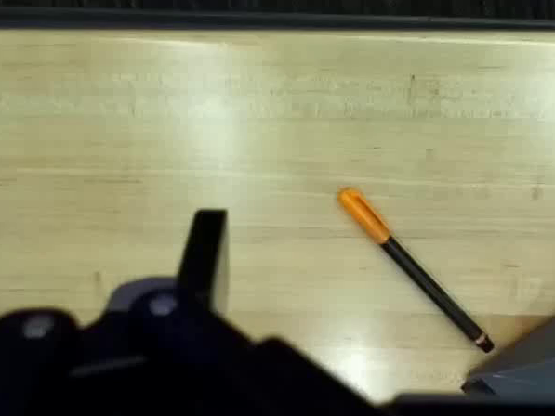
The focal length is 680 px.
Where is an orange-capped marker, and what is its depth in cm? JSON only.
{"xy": [413, 269], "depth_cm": 43.5}
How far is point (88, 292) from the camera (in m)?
0.453
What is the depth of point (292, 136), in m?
0.426
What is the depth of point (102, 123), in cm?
42.6
